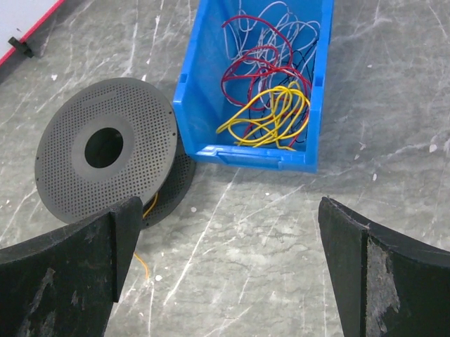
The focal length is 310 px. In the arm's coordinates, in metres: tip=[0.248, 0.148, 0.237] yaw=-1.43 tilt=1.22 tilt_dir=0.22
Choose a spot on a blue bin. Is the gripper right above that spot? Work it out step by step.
Blue bin: at (203, 108)
Where the gripper would land: (279, 245)
Offset right in the image ≈ -0.078 m
Offset up in the image ≈ 0.157 m
Image right, in the arm's axes = (cos(yaw), sin(yaw)) = (cos(-1.43), sin(-1.43)) = (0.140, -0.990)
Image up, in the arm's axes = (-sin(yaw), cos(yaw)) = (0.990, 0.140)
Move = offset right × image right + offset up × image up = -0.078 × (0.140, -0.990) + 0.157 × (0.990, 0.140) = (0.145, 0.099) m
Target = tip + move = (0.248, 0.148) + (0.145, 0.099) = (0.393, 0.247) m
Distance to move = √(0.145² + 0.099²) = 0.176 m
Lined up (within 0.02 m)? 0.176 ≥ 0.02, so no
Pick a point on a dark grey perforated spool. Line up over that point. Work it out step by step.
Dark grey perforated spool: at (105, 151)
Where the gripper would land: (279, 245)
Offset right in the image ≈ -0.220 m
Offset up in the image ≈ 0.122 m
Image right, in the arm's axes = (cos(yaw), sin(yaw)) = (cos(-1.43), sin(-1.43)) = (0.140, -0.990)
Image up, in the arm's axes = (-sin(yaw), cos(yaw)) = (0.990, 0.140)
Move = offset right × image right + offset up × image up = -0.220 × (0.140, -0.990) + 0.122 × (0.990, 0.140) = (0.090, 0.235) m
Target = tip + move = (0.248, 0.148) + (0.090, 0.235) = (0.338, 0.383) m
Distance to move = √(0.090² + 0.235²) = 0.252 m
Lined up to begin with (within 0.02 m)? 0.252 ≥ 0.02, so no
